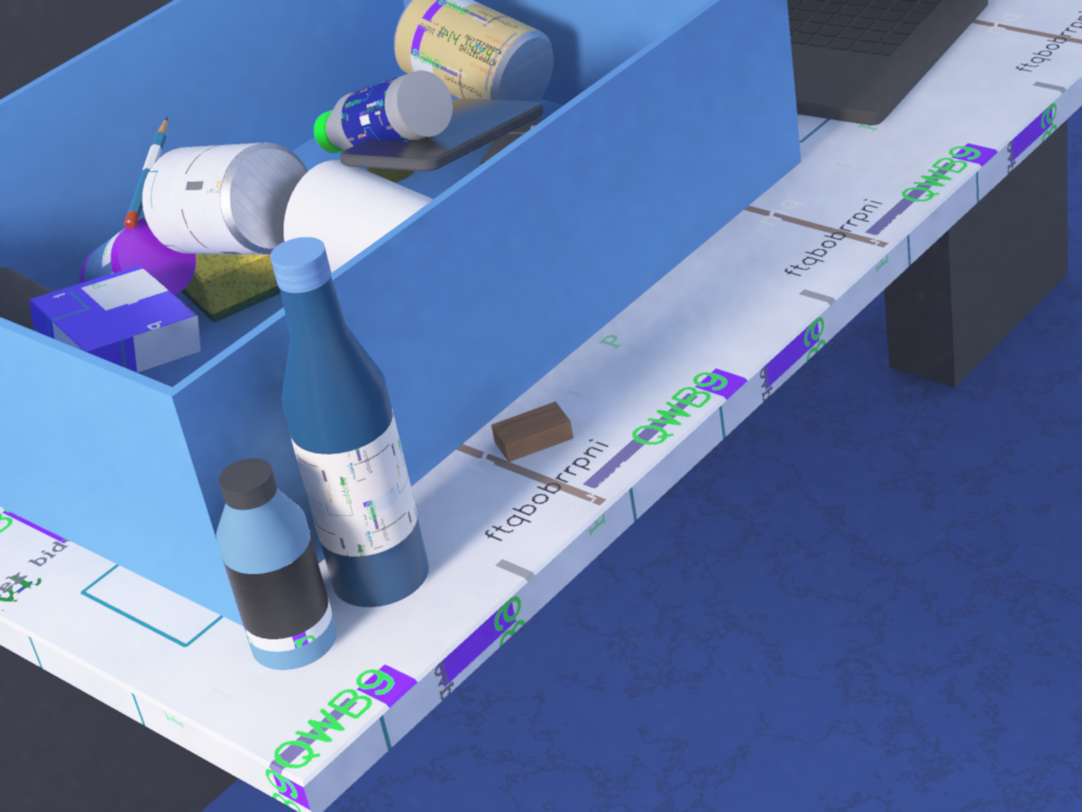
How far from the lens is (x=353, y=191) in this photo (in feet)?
4.45

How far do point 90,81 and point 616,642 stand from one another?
3.819 feet

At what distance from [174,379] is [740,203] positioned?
16.98 inches

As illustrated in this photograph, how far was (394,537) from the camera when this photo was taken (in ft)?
3.98

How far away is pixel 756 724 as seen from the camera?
2.34 m

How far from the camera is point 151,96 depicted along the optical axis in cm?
158.6

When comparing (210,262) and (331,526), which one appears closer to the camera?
(331,526)

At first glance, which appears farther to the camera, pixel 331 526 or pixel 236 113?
pixel 236 113

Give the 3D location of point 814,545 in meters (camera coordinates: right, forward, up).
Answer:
(0.339, 2.577, -0.172)

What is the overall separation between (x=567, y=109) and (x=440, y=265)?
0.468 ft

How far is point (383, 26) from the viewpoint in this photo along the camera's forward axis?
5.778 ft

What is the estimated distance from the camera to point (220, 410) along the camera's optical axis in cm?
117.5

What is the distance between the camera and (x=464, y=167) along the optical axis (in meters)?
1.65

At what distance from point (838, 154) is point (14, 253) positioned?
620 mm

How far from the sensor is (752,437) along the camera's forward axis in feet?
9.10

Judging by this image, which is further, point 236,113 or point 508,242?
point 236,113

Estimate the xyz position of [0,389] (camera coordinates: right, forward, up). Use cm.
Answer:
(-33.2, 127.9, 1.0)
